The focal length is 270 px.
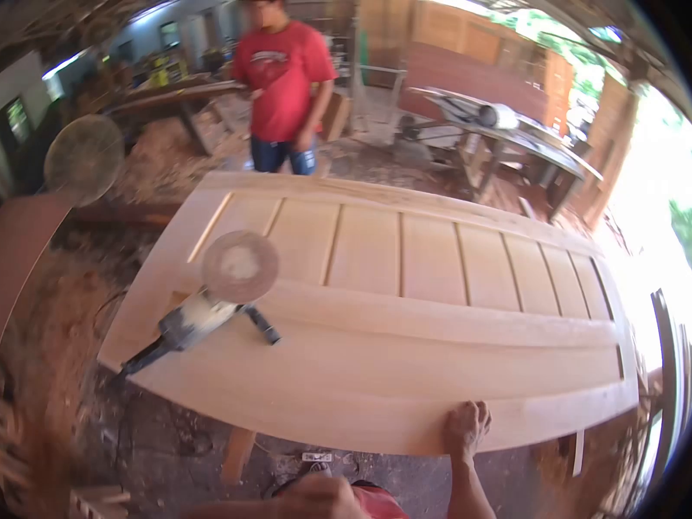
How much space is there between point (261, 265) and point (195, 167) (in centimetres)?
256.4

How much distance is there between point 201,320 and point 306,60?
1233 millimetres

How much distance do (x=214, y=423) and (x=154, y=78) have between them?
460.4cm

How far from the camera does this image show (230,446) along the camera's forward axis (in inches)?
19.82

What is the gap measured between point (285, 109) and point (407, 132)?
198.6 cm

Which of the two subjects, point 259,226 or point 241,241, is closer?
point 241,241

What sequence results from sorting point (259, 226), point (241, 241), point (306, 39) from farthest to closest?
point (306, 39) → point (259, 226) → point (241, 241)

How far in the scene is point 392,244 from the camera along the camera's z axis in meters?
0.84

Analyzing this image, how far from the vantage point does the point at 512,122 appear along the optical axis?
1722mm

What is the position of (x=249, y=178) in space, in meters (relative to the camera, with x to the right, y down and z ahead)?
(-0.379, -0.327, 0.975)

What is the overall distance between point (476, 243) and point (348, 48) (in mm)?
2451

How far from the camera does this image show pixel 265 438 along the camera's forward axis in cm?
110.3

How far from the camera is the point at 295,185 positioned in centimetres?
98.9

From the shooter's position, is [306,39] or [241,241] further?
[306,39]

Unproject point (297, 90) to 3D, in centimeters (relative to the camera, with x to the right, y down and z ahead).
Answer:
(-22.0, -86.9, 114.6)

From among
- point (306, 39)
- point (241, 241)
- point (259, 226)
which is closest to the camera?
point (241, 241)

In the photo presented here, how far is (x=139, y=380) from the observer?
48.8 centimetres

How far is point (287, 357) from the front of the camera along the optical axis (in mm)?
571

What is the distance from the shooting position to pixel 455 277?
0.78m

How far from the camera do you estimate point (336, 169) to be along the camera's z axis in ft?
8.88

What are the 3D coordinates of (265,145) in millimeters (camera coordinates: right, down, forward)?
(-461, -677, 1419)

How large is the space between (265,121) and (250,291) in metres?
1.12
